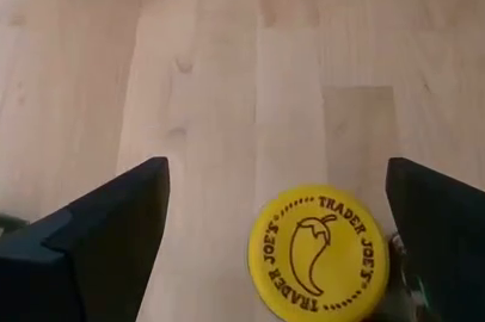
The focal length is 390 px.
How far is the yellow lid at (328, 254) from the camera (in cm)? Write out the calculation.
Physical size ≈ 4.7 cm
Edges: (249, 254), (387, 254)
Size in pixels = 387 - 249 = 138 px
Distance = focal length × physical size / size in pixels = 390 × 4.7 / 138 = 13.3 cm
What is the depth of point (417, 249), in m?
0.091
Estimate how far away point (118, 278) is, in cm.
7.3
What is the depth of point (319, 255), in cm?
13.0
